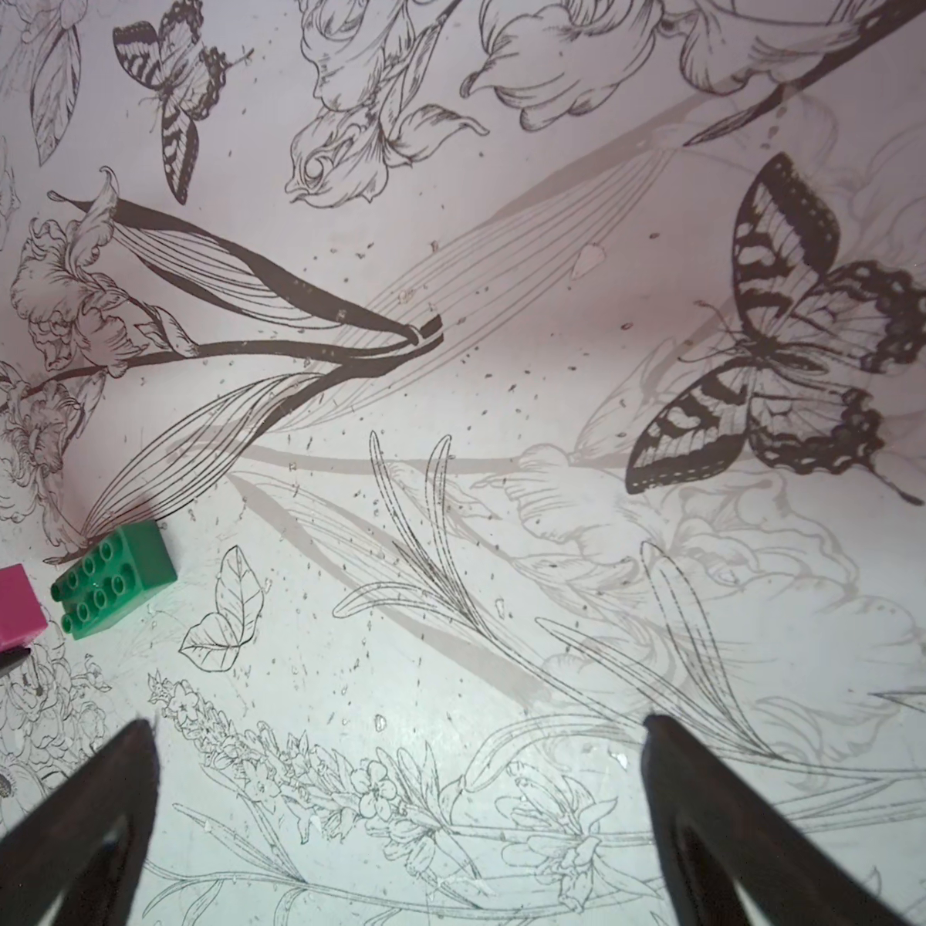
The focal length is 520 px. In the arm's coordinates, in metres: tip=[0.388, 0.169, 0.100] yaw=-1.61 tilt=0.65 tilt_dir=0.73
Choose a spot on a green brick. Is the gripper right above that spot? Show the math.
Green brick: pixel (125, 570)
Where the gripper would land: (528, 611)
Error right in the picture ≈ -0.185 m
Error up in the picture ≈ -0.004 m
Picture right, in the arm's axes = (cos(yaw), sin(yaw)) = (cos(-1.61), sin(-1.61)) = (-0.039, -0.999)
Picture up, in the arm's axes = (-sin(yaw), cos(yaw)) = (0.999, -0.039)
Move = error right × picture right + error up × picture up = -0.185 × (-0.039, -0.999) + (-0.004) × (0.999, -0.039) = (0.003, 0.185) m
New position = tip + move = (0.388, 0.169) + (0.003, 0.185) = (0.391, 0.354) m
Length of the move = √(0.003² + 0.185²) = 0.185 m
Lined up (within 0.02 m)? 0.185 ≥ 0.02, so no
